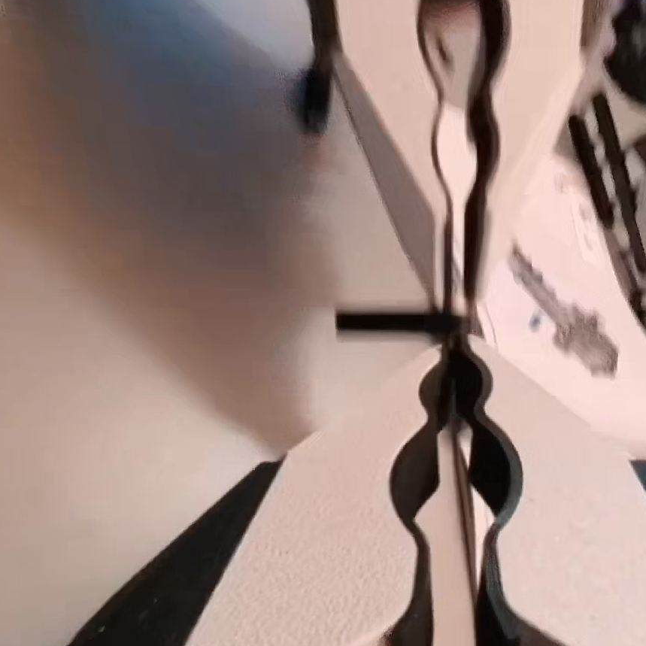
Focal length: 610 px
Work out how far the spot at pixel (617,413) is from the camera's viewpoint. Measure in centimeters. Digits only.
24.1
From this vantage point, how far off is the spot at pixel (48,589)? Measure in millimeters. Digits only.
161
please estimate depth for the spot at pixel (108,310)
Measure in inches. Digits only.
8.0
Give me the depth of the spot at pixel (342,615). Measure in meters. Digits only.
0.068
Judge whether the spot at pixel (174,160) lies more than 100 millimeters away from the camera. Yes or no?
yes
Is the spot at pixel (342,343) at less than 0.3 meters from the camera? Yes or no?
yes
